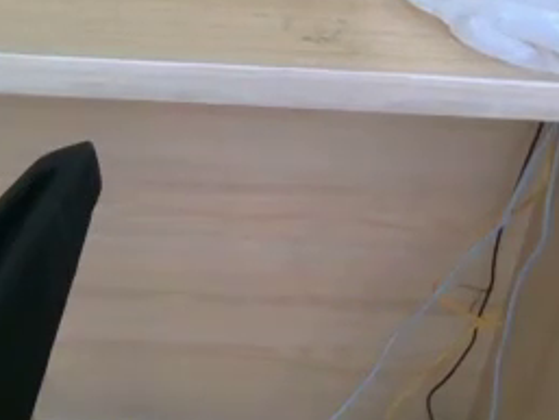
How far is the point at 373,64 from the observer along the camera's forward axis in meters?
0.306

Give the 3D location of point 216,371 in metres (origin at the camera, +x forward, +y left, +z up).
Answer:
(1.095, 0.097, -0.246)

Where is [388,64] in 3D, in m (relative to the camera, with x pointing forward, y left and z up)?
(0.306, -0.047, 0.064)

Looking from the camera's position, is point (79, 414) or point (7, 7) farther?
point (79, 414)

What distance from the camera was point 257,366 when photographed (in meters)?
1.086

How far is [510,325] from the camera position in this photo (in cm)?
94.7

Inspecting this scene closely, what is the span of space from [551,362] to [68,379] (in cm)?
71.9

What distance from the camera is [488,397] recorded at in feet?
3.407

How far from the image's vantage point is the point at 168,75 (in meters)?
0.306

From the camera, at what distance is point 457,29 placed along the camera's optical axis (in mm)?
315

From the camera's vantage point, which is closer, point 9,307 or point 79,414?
point 9,307

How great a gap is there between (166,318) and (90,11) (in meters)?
0.736

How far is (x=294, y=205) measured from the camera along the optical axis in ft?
2.951

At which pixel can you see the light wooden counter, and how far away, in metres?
(68, 7), 0.344 metres

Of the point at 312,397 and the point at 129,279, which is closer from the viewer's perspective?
the point at 129,279

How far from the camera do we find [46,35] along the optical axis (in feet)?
1.053

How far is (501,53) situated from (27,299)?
0.840 ft

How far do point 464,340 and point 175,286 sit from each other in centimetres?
43.0
